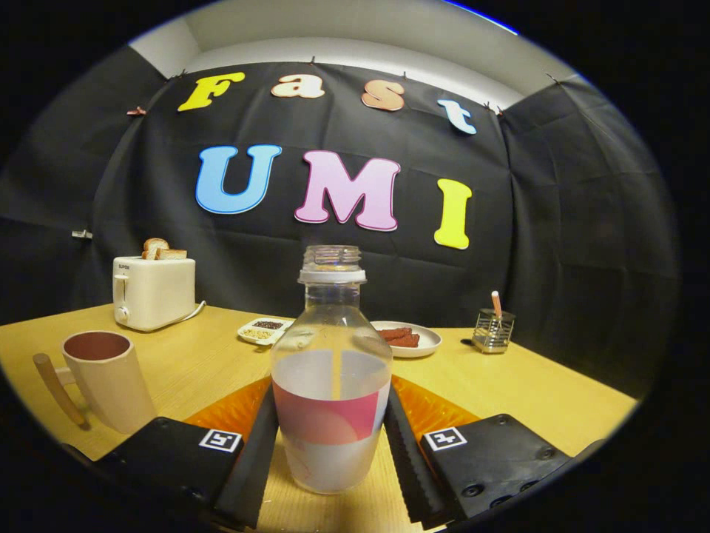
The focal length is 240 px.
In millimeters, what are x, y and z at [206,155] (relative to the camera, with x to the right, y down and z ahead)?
(-555, -503, 709)

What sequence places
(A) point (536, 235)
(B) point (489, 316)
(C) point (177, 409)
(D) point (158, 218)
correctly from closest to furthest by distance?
1. (C) point (177, 409)
2. (B) point (489, 316)
3. (D) point (158, 218)
4. (A) point (536, 235)

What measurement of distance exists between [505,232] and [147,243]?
1.241 meters

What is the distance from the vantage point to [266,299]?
75.0cm

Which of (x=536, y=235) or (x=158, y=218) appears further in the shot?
(x=536, y=235)

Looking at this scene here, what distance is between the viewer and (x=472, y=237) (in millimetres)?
862

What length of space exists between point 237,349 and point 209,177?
731 mm

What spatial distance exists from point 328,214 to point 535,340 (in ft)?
3.196

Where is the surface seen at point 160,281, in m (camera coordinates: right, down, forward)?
(-0.399, 0.031, 0.382)

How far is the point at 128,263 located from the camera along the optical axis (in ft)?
1.076

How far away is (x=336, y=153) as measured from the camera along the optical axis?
2.566ft

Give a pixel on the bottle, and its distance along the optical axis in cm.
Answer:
(330, 385), 8.9 cm

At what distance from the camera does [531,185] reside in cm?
83.7

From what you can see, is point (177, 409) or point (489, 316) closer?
point (177, 409)

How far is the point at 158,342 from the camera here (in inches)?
12.43

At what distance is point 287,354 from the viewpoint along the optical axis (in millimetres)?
97

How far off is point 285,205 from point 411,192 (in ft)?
1.452

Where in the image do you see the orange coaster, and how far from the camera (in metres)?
[439, 409], 0.092 metres

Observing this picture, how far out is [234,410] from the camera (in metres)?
0.084
